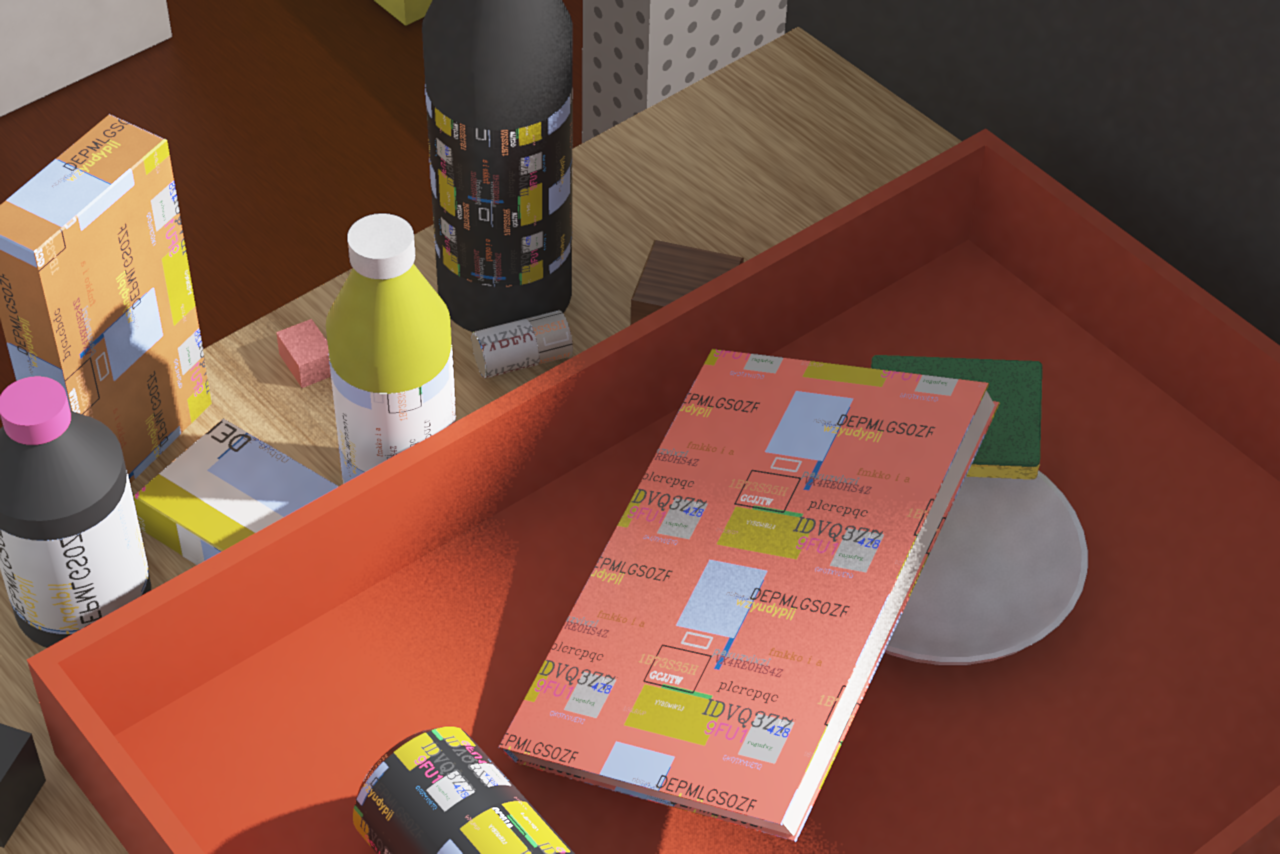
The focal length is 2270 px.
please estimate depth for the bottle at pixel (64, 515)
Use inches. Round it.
41 inches.
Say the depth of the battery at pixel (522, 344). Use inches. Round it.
48 inches.
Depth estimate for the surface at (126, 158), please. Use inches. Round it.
42 inches.
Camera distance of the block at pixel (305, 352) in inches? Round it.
48 inches.
